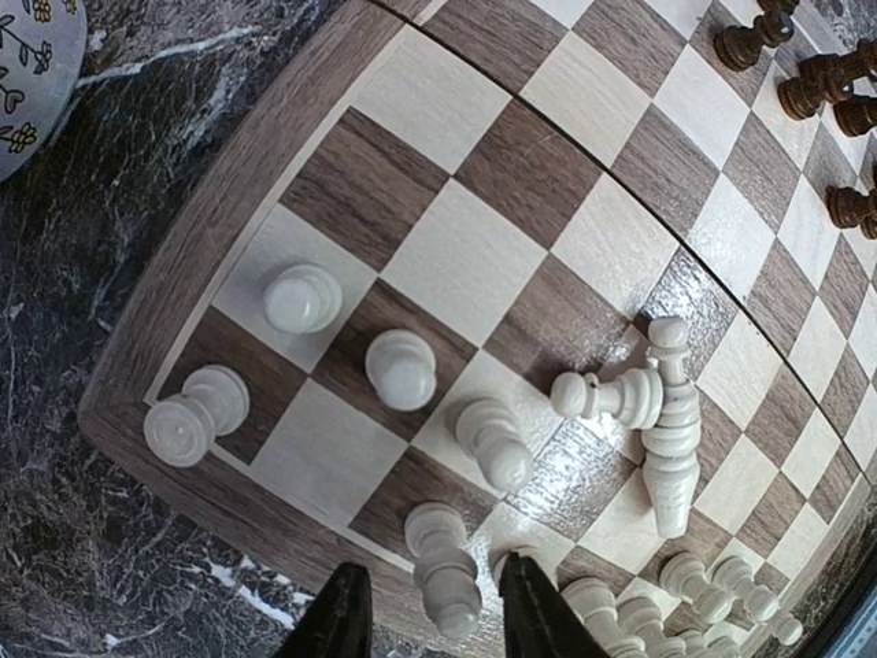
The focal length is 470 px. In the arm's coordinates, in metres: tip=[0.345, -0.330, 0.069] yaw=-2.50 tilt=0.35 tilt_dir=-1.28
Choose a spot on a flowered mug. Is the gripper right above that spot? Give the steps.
Flowered mug: pixel (50, 82)
Going straight down, the gripper lands at: (438, 580)
Error right in the image: about -0.113 m
Error up in the image: about 0.132 m
Image right, in the arm's axes = (cos(yaw), sin(yaw)) = (cos(-2.50), sin(-2.50)) = (-0.801, -0.598)
Image up, in the arm's axes = (-sin(yaw), cos(yaw)) = (0.598, -0.801)
Move = error right * image right + error up * image up = -0.113 * (-0.801, -0.598) + 0.132 * (0.598, -0.801) = (0.169, -0.038) m
Target = tip + move = (0.345, -0.330) + (0.169, -0.038) = (0.514, -0.368) m
Distance to move = sqrt(0.169^2 + (-0.038)^2) = 0.173 m
Lined up (within 0.02 m)? 0.173 >= 0.02, so no
